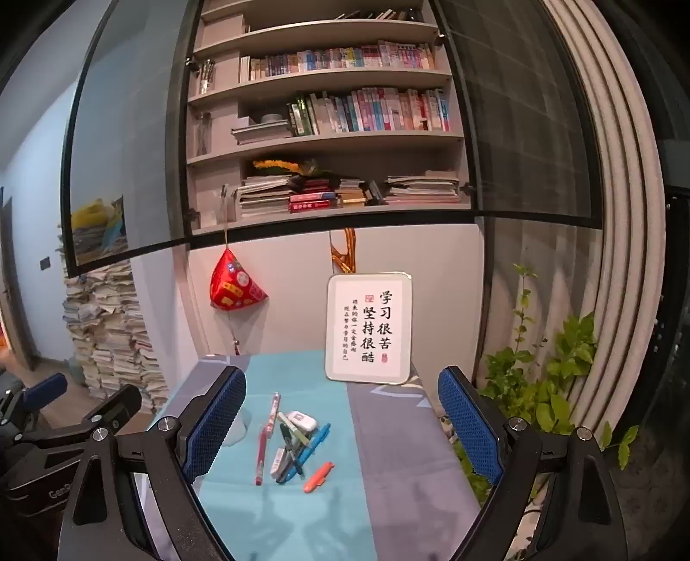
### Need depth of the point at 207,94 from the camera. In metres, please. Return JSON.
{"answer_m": 0.683}

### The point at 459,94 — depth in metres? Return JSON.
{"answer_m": 0.692}

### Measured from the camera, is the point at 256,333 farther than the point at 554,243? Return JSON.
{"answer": true}

